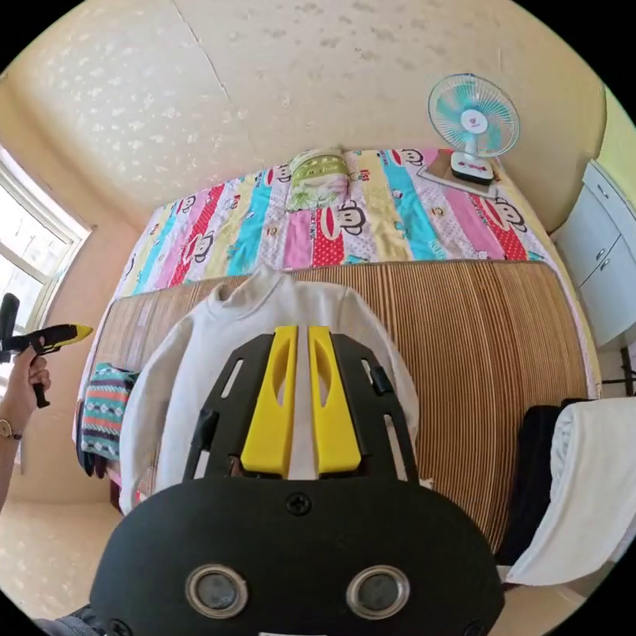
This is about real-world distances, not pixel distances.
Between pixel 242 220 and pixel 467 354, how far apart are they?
3.616ft

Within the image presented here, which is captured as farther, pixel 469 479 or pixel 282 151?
pixel 282 151

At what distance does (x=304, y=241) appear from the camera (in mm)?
866

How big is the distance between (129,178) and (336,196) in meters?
1.631

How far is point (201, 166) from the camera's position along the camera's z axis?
3.855 ft

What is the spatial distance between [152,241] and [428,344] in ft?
5.529

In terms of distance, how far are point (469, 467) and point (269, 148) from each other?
5.534 ft

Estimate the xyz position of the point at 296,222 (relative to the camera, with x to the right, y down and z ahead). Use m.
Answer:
(-0.090, -0.422, 0.932)

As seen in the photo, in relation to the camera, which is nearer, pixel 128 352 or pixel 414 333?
pixel 414 333

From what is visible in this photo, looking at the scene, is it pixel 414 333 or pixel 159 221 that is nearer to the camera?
pixel 414 333

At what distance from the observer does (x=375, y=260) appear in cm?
73.6

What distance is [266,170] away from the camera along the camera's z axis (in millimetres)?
1216

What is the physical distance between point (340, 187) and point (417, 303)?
65.4 centimetres

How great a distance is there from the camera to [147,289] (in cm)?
97.7

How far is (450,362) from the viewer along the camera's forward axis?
52.6 cm

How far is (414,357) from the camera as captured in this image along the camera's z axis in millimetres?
558

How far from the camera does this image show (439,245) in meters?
0.704

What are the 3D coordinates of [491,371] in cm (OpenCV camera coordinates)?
(47.2, 13.1, 48.4)

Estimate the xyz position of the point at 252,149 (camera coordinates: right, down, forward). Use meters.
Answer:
(-0.370, -1.042, 1.104)

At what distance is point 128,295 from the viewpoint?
100.9cm

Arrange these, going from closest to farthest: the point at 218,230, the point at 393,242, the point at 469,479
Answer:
1. the point at 469,479
2. the point at 393,242
3. the point at 218,230

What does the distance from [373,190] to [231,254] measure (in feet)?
2.309

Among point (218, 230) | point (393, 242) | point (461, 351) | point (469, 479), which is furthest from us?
point (218, 230)
